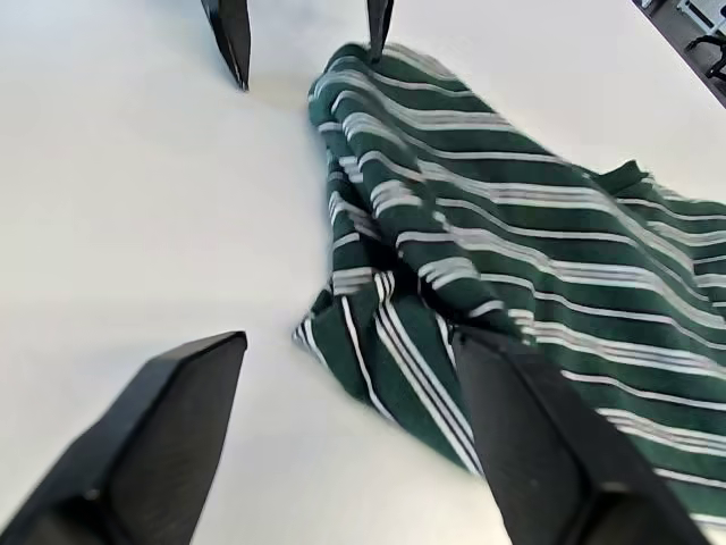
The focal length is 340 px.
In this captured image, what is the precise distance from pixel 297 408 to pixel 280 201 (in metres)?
0.096

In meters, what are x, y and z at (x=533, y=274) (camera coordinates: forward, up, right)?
(0.175, 0.011, 0.088)

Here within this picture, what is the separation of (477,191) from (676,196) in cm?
17.7

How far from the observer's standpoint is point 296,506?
0.393 ft

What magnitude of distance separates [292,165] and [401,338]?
0.345 feet

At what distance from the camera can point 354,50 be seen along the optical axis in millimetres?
200

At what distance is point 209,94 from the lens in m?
0.179

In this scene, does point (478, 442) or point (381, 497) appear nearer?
point (478, 442)

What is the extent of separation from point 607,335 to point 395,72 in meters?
0.188

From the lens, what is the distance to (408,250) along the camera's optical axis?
140mm

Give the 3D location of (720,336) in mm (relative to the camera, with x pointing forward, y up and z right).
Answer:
(196, -24, 208)

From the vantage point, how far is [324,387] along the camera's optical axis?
13.8cm

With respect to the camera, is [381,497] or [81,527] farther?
[381,497]

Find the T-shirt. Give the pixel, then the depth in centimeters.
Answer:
[511, 261], 17.2 centimeters

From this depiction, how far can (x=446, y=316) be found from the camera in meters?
0.141

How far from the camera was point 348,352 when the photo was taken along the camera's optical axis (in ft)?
0.451

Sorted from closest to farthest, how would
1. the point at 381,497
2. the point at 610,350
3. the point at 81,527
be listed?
1. the point at 81,527
2. the point at 381,497
3. the point at 610,350

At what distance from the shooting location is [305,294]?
0.493ft
